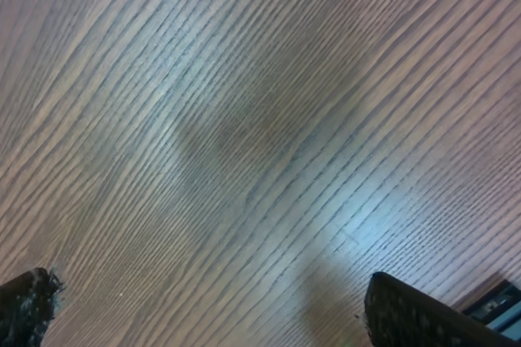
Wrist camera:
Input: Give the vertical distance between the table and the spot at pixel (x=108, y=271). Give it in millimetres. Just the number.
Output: 0
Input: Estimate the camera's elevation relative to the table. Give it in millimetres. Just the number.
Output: 226
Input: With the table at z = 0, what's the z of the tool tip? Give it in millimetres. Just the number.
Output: 145
